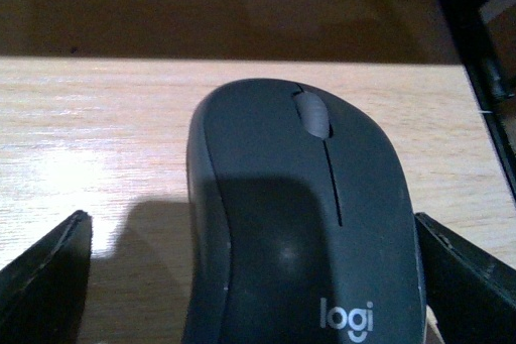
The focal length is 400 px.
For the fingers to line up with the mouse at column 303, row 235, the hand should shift 1.1 cm right.
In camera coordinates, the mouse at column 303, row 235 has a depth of 8.2 cm.
